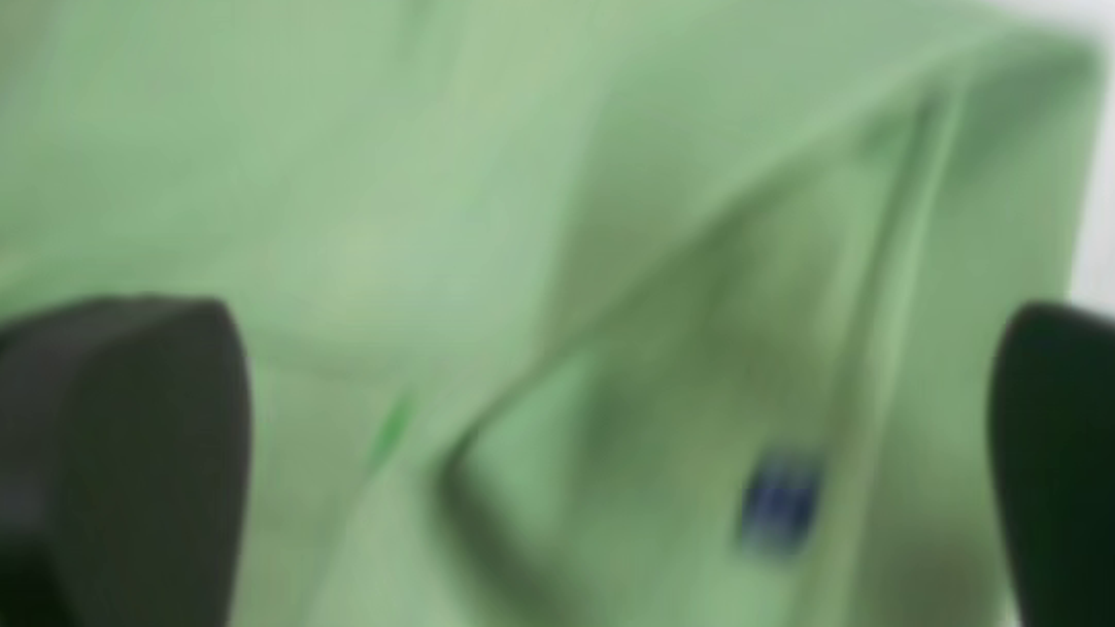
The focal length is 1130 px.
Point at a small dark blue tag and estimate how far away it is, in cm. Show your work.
Position in the image: (782, 500)
Endpoints: (771, 554), (789, 453)
Size in the image = sqrt((789 - 771)**2 + (554 - 453)**2) = 103 px
Actual size ~ 1.9 cm
Distance = focal length * actual size / size in the image = 1130 * 1.9 / 103 = 20.8 cm
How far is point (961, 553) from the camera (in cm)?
19.5
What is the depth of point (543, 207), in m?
0.241
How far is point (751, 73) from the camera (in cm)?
23.0
